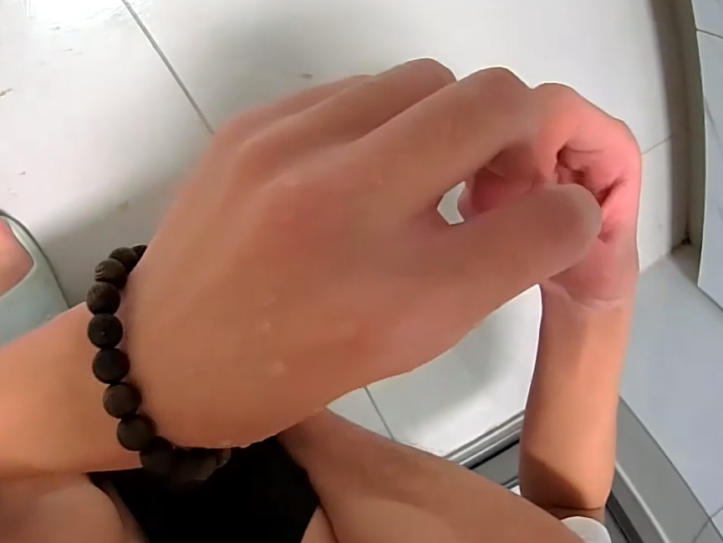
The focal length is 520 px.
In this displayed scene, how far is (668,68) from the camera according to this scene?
0.534 meters

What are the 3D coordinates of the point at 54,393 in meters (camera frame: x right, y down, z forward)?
(-0.096, 0.037, 0.138)

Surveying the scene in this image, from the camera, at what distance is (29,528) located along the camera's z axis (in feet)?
0.511

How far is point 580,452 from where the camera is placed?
1.089ft

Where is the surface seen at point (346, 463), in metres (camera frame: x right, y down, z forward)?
(-0.008, 0.133, 0.344)

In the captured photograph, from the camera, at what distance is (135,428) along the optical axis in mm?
121

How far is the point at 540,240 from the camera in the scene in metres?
0.106

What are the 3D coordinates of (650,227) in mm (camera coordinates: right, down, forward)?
(427, -76, 668)

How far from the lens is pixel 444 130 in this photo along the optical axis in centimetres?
10.2

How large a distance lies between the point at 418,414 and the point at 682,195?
1.766 ft

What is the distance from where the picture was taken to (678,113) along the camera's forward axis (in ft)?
1.867

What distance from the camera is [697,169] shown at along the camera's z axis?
62.6 cm

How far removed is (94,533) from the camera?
0.179 m
